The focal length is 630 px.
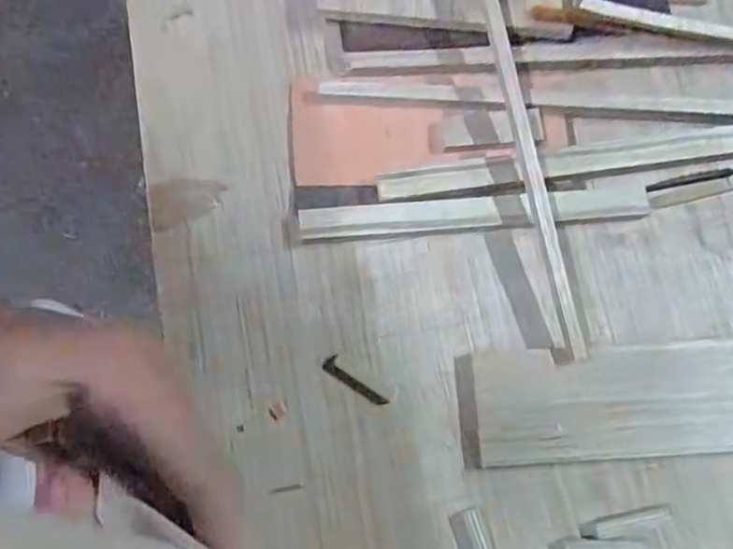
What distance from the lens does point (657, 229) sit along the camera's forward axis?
0.630 meters

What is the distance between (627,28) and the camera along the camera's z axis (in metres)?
0.661

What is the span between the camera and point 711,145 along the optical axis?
2.096 ft

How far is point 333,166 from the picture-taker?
2.052ft

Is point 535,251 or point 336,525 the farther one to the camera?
point 535,251

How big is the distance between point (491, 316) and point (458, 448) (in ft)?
0.409

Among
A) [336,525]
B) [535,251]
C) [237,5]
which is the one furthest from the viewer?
[237,5]

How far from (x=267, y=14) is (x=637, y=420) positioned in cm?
54.9

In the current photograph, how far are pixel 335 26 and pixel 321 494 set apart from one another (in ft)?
1.521

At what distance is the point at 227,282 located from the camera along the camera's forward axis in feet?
1.980

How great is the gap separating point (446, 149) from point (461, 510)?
0.338 meters

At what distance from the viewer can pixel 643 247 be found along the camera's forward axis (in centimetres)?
62.7

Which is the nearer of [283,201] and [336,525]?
[336,525]

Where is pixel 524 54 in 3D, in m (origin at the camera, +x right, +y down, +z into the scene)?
(0.165, -0.229, 0.661)

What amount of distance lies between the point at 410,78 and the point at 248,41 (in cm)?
18.1

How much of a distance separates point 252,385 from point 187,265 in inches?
5.08

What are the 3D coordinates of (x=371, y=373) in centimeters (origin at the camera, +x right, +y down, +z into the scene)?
(0.5, 9.3, 59.0)

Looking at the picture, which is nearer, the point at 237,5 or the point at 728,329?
the point at 728,329

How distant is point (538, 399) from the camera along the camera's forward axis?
0.574 m

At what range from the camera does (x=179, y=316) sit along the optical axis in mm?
590

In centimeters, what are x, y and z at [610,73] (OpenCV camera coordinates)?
(25.0, -20.6, 65.2)

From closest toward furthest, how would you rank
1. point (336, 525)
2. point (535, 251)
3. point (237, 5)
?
1. point (336, 525)
2. point (535, 251)
3. point (237, 5)

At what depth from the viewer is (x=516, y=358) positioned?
1.919 feet
